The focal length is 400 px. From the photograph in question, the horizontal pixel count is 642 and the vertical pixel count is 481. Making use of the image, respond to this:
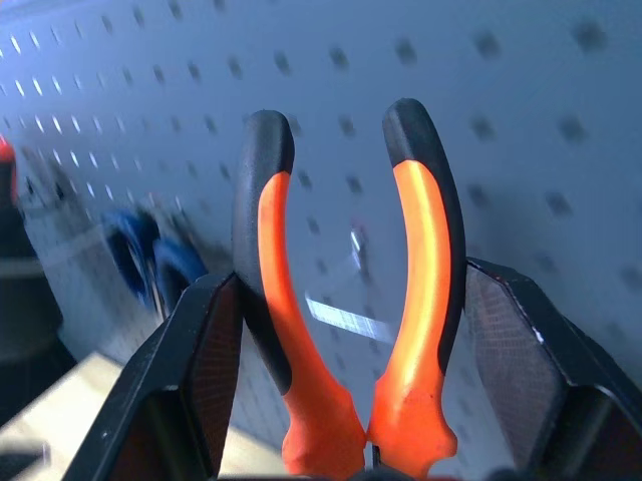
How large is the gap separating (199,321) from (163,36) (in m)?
0.149

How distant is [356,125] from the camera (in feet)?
0.472

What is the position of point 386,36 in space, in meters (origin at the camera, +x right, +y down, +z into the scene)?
(0.022, -0.065, 0.125)

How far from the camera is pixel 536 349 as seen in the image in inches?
2.64

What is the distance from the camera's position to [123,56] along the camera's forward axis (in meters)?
0.187

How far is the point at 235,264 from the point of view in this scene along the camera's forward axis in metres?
0.087

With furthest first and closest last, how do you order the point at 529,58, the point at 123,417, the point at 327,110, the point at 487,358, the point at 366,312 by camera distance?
1. the point at 366,312
2. the point at 327,110
3. the point at 529,58
4. the point at 487,358
5. the point at 123,417

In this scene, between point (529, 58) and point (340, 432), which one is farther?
point (529, 58)

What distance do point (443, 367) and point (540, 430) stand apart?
2.2cm

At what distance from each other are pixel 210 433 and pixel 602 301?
13.2 cm

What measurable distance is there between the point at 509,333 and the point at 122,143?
8.61 inches

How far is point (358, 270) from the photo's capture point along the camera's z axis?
0.582ft

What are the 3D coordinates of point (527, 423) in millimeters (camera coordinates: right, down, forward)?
(38, 33, 70)

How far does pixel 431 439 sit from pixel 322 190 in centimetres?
10.6

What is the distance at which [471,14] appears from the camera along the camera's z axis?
0.110 m

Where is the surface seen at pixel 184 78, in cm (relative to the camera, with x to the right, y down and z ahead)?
(-5.9, -7.2, 17.5)

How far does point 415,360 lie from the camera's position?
0.274 feet

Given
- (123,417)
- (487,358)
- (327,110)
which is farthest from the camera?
(327,110)

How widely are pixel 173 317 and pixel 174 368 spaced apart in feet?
0.039

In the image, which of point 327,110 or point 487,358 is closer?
point 487,358

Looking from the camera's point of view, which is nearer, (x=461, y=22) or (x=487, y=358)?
(x=487, y=358)

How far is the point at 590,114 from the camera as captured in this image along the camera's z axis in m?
0.109

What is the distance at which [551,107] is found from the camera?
11.2 cm
